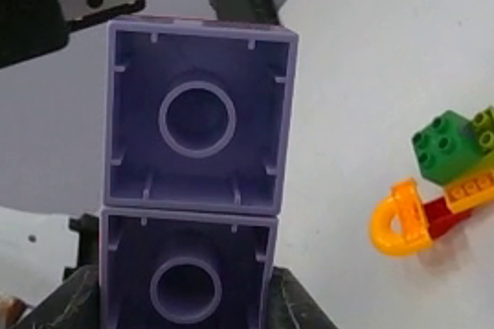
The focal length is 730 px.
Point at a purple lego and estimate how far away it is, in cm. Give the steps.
Pixel: (199, 96)
Edge pixels: (192, 209), (203, 22)
Apparent size = √((203 − 192)² + (209 − 22)²) = 187 px
Actual size ≈ 3.2 cm
Depth = focal length × actual size ÷ apparent size = 730 × 3.2 ÷ 187 = 12.5 cm
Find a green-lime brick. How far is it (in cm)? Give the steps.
Pixel: (447, 151)
Edge pixels: (419, 163), (472, 133)
Apparent size = √((472 − 419)² + (163 − 133)²) = 61 px
Actual size ≈ 3.5 cm
Depth = focal length × actual size ÷ apparent size = 730 × 3.5 ÷ 61 = 41.9 cm
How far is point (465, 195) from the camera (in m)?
0.434
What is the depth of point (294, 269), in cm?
57.8
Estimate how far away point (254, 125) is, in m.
0.129
